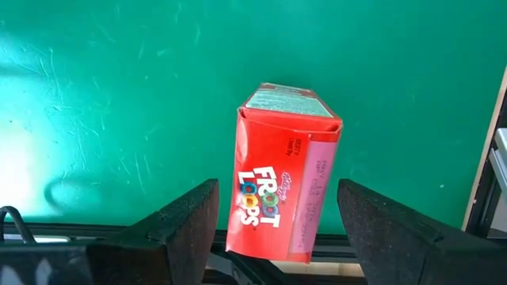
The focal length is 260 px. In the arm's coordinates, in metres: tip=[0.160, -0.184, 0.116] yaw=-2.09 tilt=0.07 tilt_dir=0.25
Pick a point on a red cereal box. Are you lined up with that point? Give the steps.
Red cereal box: at (289, 125)
Going straight down, the gripper lands at: (279, 189)
Error right in the image ≈ 0.003 m
Error up in the image ≈ 0.028 m
Image right, in the arm's axes = (cos(yaw), sin(yaw)) = (cos(-2.09), sin(-2.09)) = (-0.496, -0.868)
Image up, in the arm's axes = (-sin(yaw), cos(yaw)) = (0.868, -0.496)
Move = error right × image right + error up × image up = 0.003 × (-0.496, -0.868) + 0.028 × (0.868, -0.496) = (0.023, -0.016) m
New position = tip + move = (0.160, -0.184) + (0.023, -0.016) = (0.183, -0.200) m
Length of the move = √(0.023² + (-0.016)²) = 0.028 m
Lined up (within 0.02 m)? 0.028 ≥ 0.02, so no
